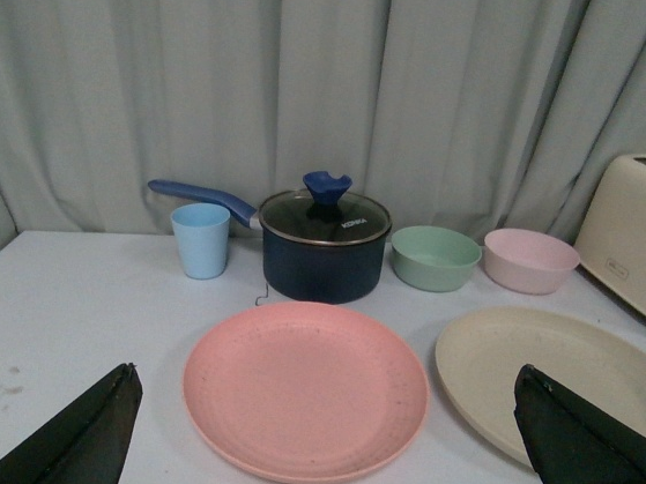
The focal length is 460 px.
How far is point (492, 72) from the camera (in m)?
0.57
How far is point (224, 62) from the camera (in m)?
0.57
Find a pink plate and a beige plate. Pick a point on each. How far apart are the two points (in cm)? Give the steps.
Pink plate: at (305, 387), depth ≈ 45.0 cm
Beige plate: at (496, 355), depth ≈ 49.3 cm
Offset in the image plane ≈ 20.9 cm
Depth offset = 49.3 - 45.0 = 4.3 cm
Total distance = √(offset in the image plane² + depth offset²) = √(20.9² + 4.3²) = 21.3 cm
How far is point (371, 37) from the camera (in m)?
0.55
